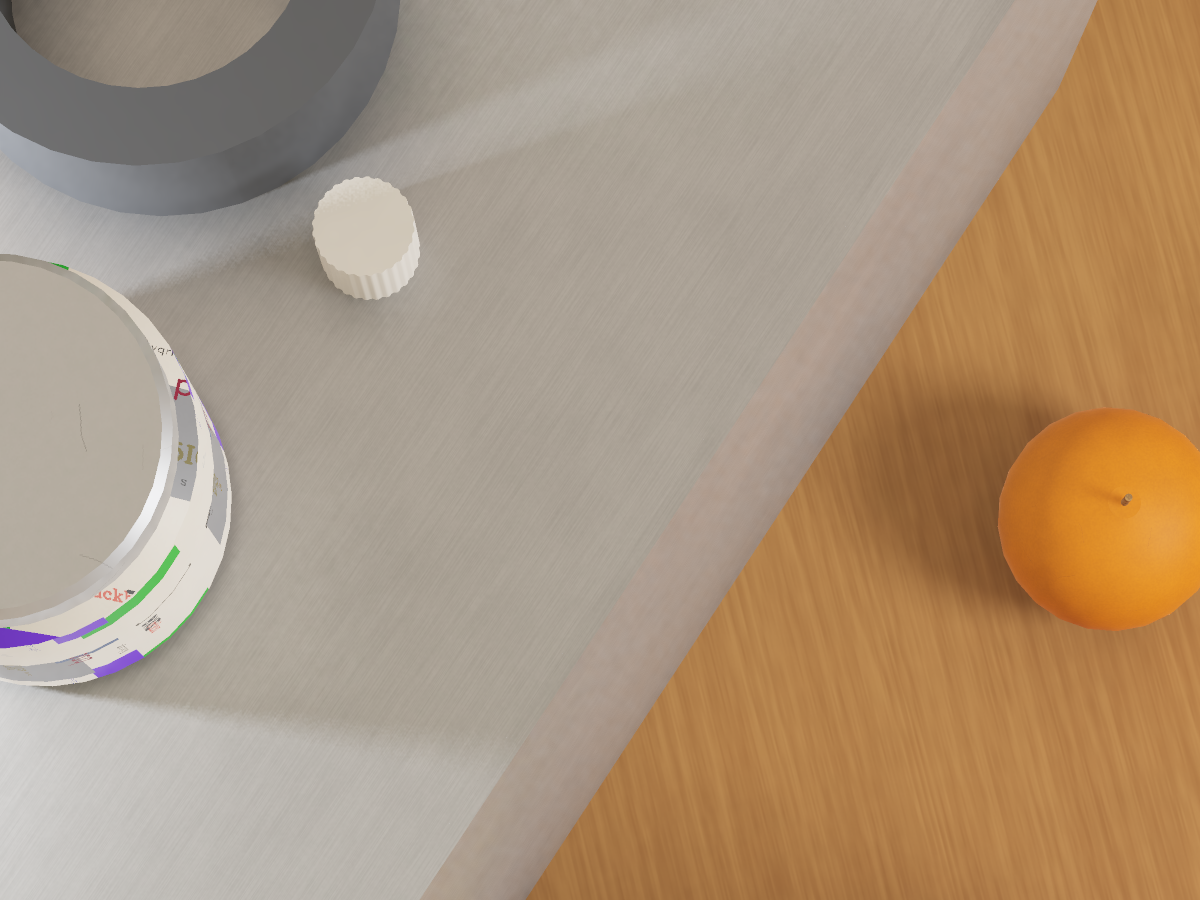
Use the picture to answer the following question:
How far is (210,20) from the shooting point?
88.7 cm

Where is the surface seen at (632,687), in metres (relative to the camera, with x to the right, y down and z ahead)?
(0.010, 0.072, 1.112)

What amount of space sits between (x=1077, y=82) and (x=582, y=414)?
49.9 cm

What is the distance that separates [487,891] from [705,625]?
248 mm

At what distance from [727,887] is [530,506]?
43.1 cm

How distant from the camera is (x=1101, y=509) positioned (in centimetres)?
122.3

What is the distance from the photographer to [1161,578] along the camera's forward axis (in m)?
1.228

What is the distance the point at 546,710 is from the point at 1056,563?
40.4cm

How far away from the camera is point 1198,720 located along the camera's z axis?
4.200 ft

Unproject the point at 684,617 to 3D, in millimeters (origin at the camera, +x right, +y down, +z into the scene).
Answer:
(26, 52, 1144)

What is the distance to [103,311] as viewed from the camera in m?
0.775

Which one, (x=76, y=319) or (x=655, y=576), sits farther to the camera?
(x=655, y=576)

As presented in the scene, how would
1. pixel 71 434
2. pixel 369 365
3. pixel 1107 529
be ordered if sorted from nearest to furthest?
pixel 71 434, pixel 369 365, pixel 1107 529

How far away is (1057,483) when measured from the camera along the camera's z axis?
1.230 metres

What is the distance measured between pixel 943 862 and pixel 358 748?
457 millimetres

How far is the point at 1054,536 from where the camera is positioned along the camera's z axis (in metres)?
1.228

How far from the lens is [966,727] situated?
4.199ft

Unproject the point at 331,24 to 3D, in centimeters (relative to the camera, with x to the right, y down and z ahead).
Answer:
(-6.1, -9.7, 83.7)

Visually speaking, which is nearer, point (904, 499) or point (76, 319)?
point (76, 319)

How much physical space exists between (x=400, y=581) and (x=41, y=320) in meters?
0.127

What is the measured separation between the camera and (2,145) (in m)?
0.866

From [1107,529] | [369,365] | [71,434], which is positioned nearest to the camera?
[71,434]

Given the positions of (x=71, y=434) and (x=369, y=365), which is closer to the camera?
(x=71, y=434)
